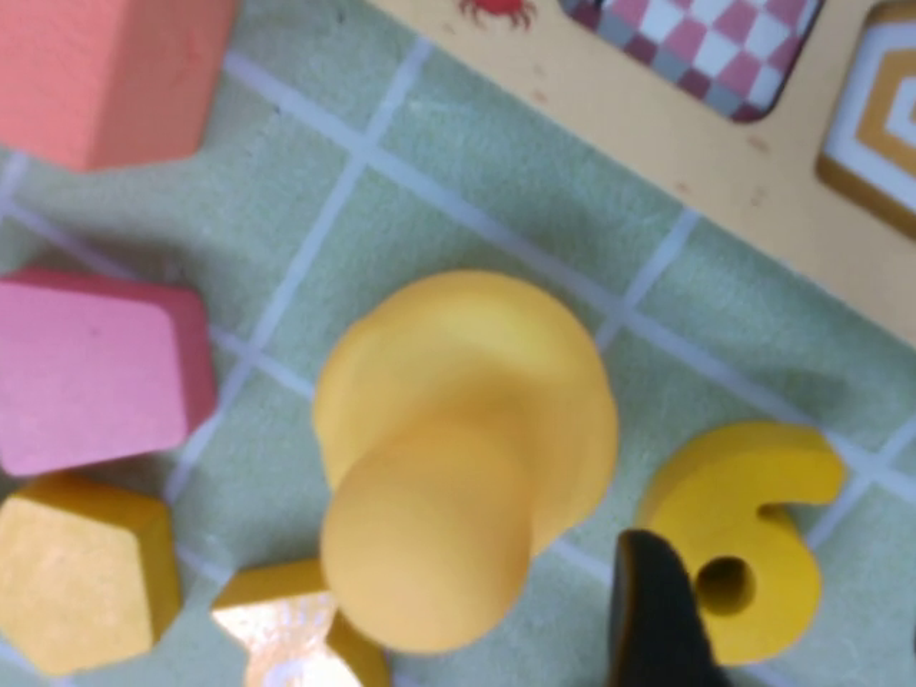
Query: What's the rounded rubber duck located at (458, 445)'s width? No need to be exact.
Result: 5 centimetres
Query: I want to know how far the rounded rubber duck located at (458, 445) is from the camera. No need to be exact.
Result: 12 centimetres
